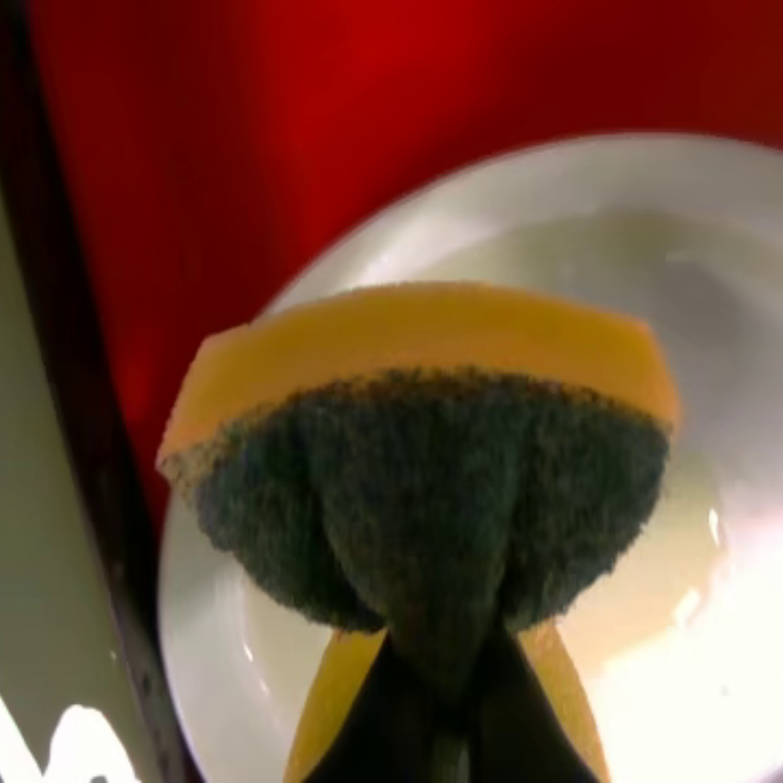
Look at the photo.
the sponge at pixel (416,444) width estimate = 0.052 m
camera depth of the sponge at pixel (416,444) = 0.074 m
